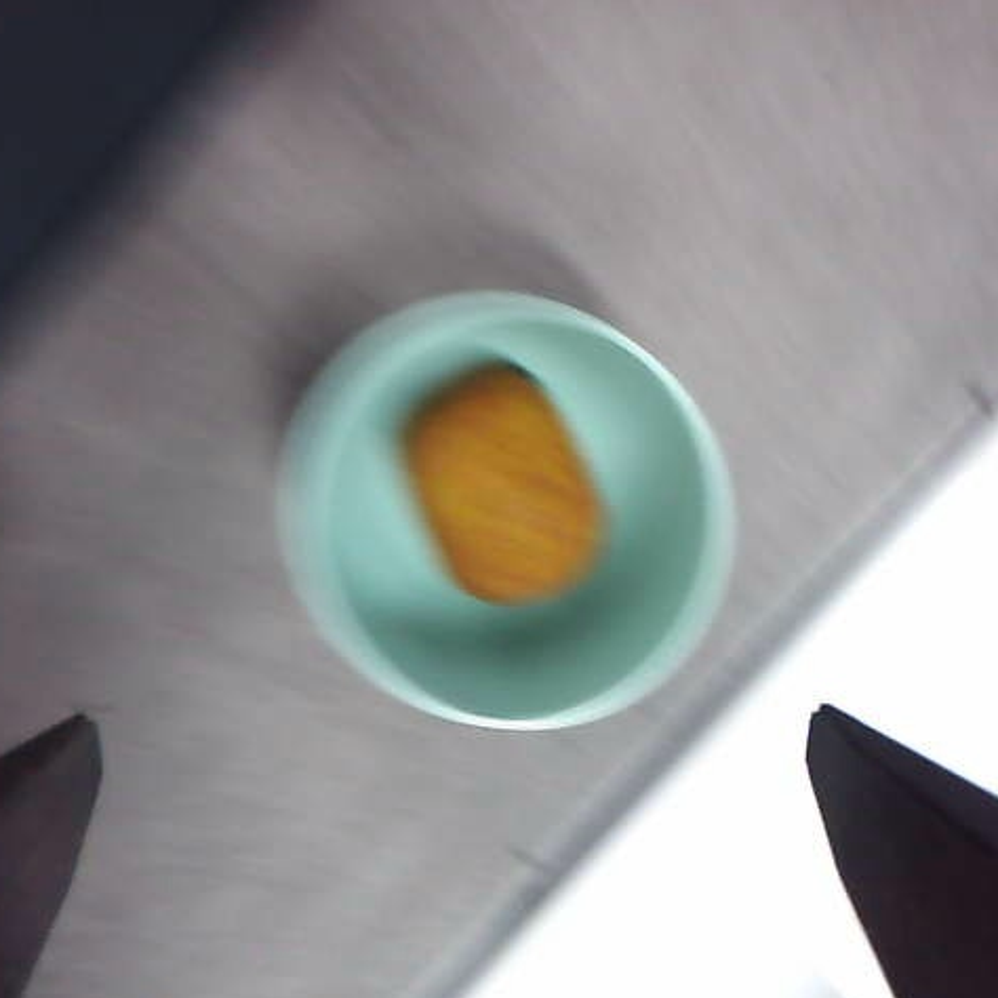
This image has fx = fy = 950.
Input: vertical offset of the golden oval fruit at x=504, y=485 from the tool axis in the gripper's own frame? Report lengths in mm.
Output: Shift 22 millimeters down.
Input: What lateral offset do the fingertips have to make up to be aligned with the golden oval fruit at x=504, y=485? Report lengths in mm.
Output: Just about 13 millimeters right.
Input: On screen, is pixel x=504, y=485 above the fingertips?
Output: Yes.
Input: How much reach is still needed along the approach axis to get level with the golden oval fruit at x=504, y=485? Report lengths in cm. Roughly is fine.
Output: Approximately 16 centimeters.
